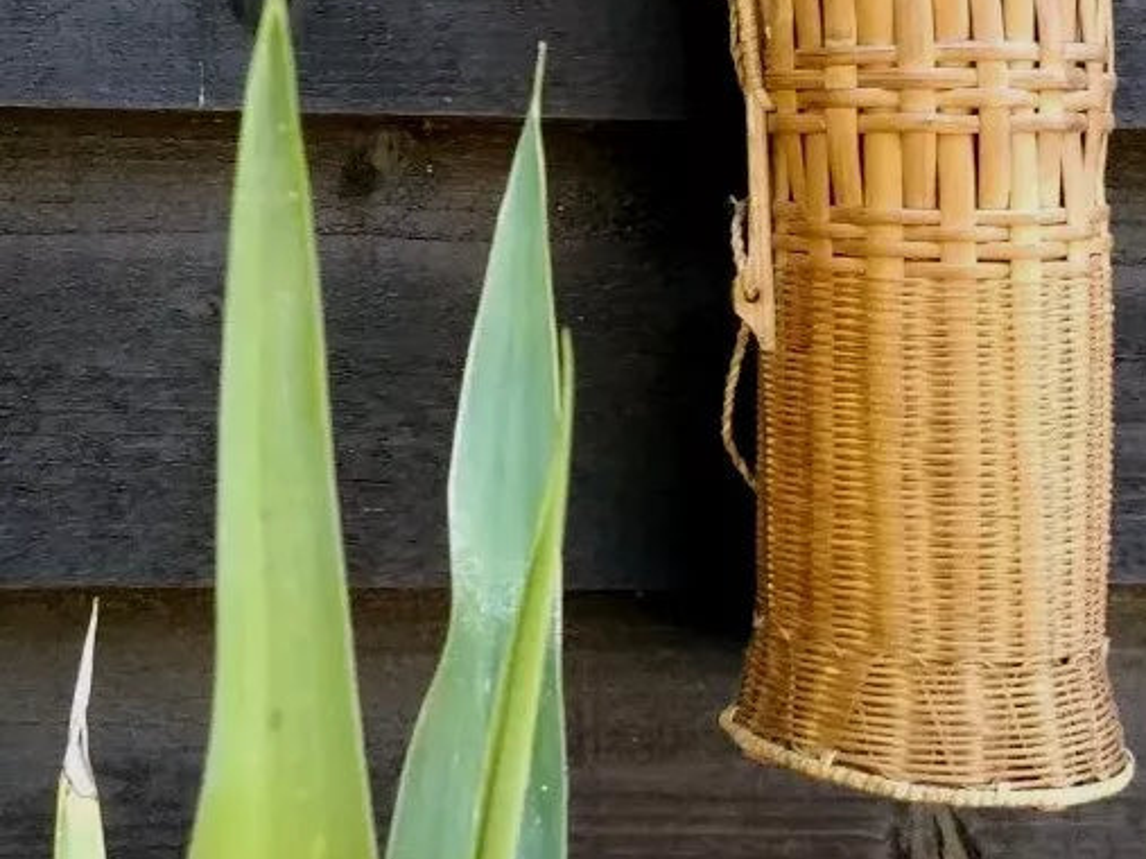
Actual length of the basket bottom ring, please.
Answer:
5.6 inches.
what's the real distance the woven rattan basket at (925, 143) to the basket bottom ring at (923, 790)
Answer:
8.8 inches.
